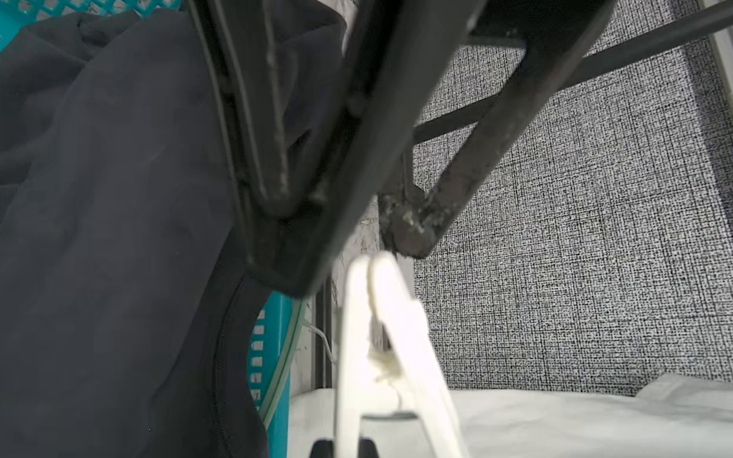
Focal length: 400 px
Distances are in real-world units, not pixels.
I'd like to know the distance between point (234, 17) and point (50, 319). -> Just about 17.6 cm.
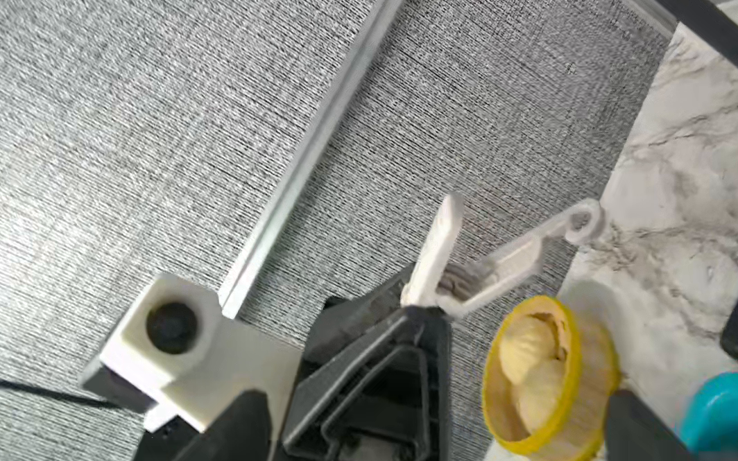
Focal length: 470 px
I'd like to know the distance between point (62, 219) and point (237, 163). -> Just about 19.8 cm.
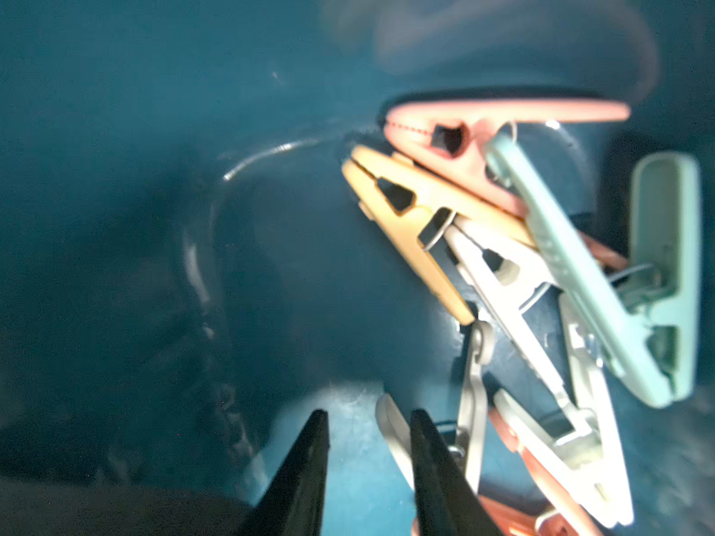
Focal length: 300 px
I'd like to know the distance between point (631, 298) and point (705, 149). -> Just about 3.5 cm.
